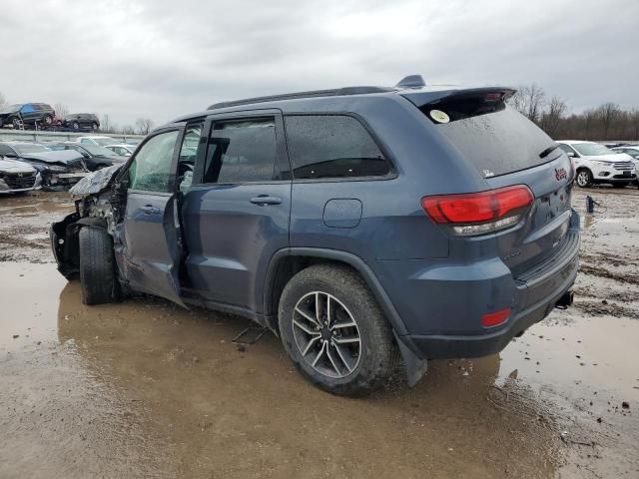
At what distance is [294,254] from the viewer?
3.12 m

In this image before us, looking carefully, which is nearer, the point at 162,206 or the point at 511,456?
the point at 511,456

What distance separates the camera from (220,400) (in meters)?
3.18

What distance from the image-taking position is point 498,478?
2424 millimetres

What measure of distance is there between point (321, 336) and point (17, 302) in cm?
371

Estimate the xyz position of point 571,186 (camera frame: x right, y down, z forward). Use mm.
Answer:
(1713, -363, 3395)

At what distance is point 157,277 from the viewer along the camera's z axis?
409cm

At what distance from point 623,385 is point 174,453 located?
2852 millimetres

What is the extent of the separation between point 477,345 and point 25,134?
3367 cm

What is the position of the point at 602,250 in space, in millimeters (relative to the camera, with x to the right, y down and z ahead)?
(4088, 166, 7215)

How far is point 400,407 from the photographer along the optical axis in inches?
121

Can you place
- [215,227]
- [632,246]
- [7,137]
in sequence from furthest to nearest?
[7,137] → [632,246] → [215,227]

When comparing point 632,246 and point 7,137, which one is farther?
point 7,137

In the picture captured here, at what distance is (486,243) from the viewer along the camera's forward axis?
99.5 inches

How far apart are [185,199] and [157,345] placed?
122 cm

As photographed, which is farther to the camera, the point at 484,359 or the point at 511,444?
the point at 484,359

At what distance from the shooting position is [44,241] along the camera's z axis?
825 cm

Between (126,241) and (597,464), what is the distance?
3.85 metres

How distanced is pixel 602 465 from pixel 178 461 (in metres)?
2.15

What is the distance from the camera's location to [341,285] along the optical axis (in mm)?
2957

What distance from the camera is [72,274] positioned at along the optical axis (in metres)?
5.80

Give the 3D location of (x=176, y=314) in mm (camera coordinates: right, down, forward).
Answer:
(-1367, 719, 4766)

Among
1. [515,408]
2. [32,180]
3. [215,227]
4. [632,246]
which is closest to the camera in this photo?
[515,408]
